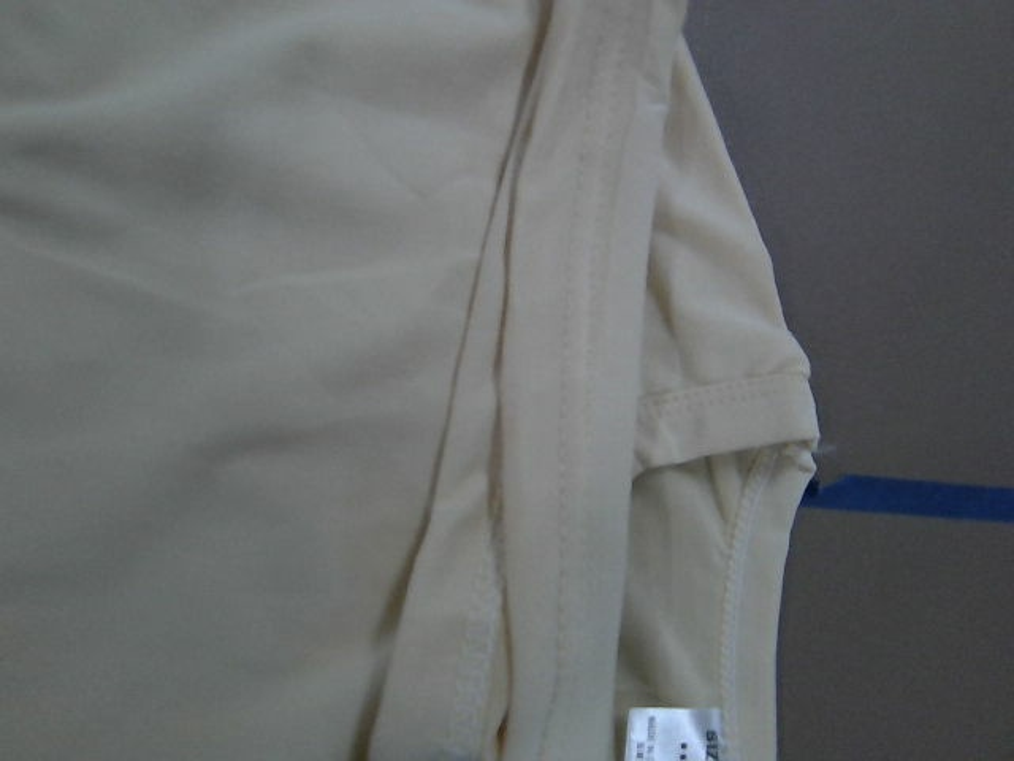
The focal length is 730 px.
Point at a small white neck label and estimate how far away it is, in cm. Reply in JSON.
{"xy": [659, 733], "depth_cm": 17.4}
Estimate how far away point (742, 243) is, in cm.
19.6
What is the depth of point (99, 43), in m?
0.173
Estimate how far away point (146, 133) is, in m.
0.173
